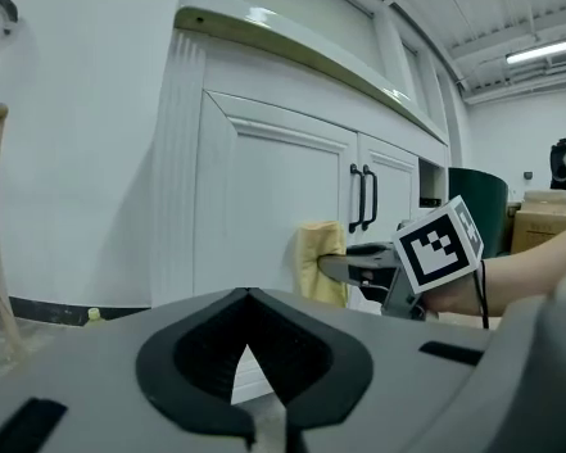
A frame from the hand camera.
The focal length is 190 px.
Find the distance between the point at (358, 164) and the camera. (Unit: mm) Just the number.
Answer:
355
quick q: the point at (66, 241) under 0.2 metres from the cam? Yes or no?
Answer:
No.
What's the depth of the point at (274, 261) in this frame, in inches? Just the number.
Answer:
11.2
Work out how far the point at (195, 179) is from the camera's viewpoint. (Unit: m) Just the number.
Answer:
0.202
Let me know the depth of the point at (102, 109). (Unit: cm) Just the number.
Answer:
40.3
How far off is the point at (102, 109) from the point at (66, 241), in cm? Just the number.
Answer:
48.7
